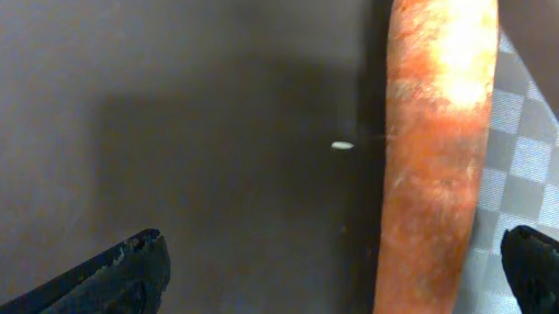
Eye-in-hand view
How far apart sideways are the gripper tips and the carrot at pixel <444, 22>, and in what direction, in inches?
Maybe 1.1 in right.
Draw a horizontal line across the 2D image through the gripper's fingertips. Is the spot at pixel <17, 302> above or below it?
In the 2D image, the spot at pixel <17, 302> is below the gripper's fingertips.
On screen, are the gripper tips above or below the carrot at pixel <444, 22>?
The gripper tips appear below the carrot at pixel <444, 22> in the 2D image.
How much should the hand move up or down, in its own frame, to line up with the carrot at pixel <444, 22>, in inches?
You'd move 2.2 in up.
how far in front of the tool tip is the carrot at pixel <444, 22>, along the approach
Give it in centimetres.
1.5 cm more.
